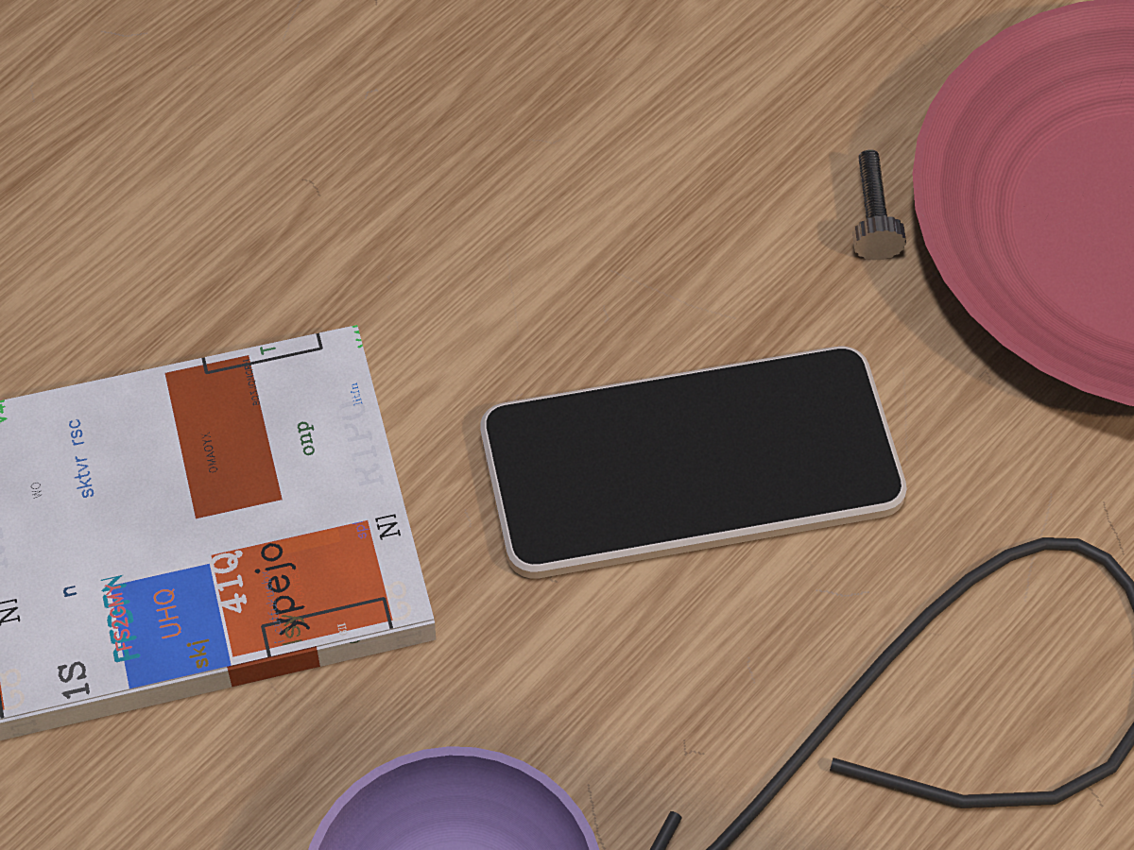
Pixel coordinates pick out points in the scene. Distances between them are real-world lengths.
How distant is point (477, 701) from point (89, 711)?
0.128 metres

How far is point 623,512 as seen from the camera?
2.784 ft

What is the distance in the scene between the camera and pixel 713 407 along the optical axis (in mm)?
870

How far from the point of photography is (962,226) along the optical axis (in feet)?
2.962

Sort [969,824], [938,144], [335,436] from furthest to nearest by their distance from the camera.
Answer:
[938,144] > [335,436] > [969,824]

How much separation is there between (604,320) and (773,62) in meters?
0.137

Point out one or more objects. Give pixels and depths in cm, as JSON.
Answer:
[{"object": "bolt", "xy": [877, 225], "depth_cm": 89.8}]

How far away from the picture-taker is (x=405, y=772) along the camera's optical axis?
781 millimetres

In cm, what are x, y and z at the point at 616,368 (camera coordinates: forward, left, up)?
(88.8, -1.8, 2.0)

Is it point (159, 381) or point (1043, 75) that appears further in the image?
point (1043, 75)

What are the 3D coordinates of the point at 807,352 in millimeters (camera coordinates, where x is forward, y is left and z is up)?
(883, -86, 26)

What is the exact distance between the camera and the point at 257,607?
82.2cm

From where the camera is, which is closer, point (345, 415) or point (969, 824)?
point (969, 824)

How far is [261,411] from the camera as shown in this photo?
861mm

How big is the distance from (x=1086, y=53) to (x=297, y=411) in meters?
0.334

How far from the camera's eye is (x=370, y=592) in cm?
82.5

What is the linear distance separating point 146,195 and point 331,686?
215 mm

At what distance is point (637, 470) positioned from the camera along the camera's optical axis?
85.7cm
